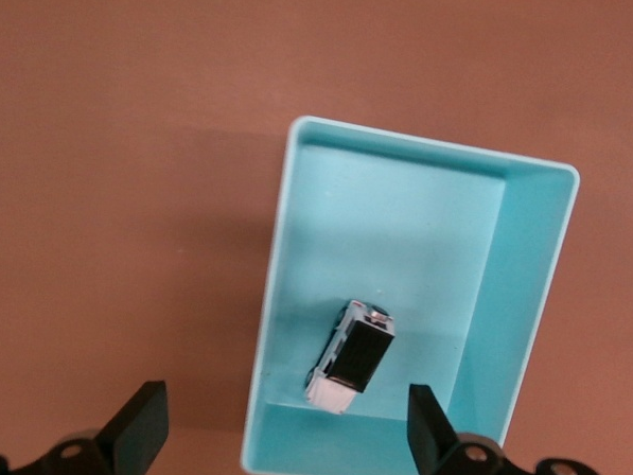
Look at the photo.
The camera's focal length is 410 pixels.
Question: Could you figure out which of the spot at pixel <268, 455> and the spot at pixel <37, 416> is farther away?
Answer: The spot at pixel <37, 416>.

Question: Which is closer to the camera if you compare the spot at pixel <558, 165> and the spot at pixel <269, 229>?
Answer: The spot at pixel <558, 165>.

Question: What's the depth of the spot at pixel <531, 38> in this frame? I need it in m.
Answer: Approximately 0.411 metres.

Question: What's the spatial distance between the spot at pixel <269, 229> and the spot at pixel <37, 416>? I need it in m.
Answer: Approximately 0.339 metres.

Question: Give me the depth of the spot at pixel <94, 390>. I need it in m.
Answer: Approximately 0.454 metres.

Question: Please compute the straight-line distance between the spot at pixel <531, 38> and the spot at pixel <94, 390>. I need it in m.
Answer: Approximately 0.596 metres.

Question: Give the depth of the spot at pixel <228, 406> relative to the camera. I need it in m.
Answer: Approximately 0.466 metres.

